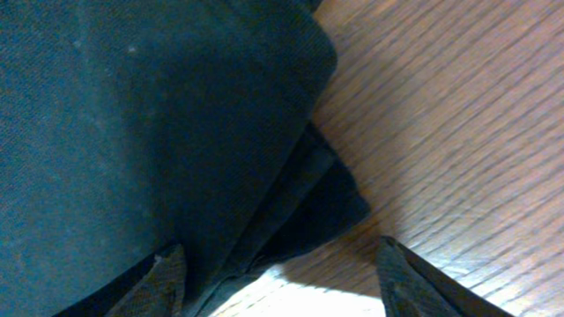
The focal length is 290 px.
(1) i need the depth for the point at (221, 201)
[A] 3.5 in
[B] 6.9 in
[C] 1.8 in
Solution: [A]
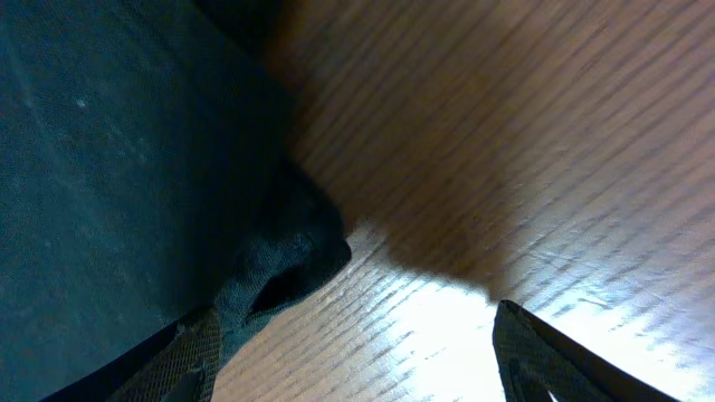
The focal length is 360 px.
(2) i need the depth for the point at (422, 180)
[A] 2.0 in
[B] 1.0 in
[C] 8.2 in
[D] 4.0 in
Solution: [D]
